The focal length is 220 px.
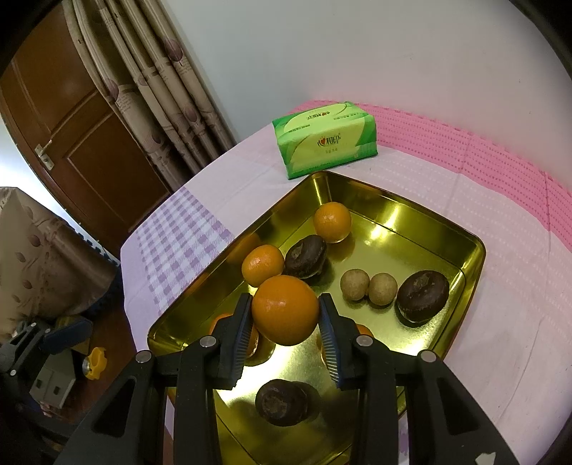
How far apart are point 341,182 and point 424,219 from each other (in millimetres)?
85

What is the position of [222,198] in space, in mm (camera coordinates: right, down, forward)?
(-93, -68, 324)

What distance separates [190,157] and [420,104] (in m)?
1.010

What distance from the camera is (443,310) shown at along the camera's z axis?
0.136 m

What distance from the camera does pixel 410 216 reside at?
6.38 inches

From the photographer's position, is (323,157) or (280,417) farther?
(323,157)

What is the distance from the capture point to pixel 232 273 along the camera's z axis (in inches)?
7.83

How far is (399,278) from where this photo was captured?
167 mm

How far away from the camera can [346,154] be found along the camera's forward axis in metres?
0.270

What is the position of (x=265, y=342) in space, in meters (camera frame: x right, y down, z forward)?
(-0.015, 0.085, 0.174)

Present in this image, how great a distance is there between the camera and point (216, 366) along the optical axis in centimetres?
6.9

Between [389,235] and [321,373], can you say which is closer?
[321,373]

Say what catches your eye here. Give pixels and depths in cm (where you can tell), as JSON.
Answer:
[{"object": "orange", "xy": [285, 309], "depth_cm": 9.8}, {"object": "green tissue pack", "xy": [323, 137], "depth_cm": 25.0}, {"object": "gold metal tray", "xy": [476, 250]}]

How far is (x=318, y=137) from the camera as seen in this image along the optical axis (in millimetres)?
250

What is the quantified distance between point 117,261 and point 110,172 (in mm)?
570

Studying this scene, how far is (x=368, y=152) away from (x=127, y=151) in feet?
3.754

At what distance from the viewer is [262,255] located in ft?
0.617

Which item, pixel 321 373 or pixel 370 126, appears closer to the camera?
pixel 321 373
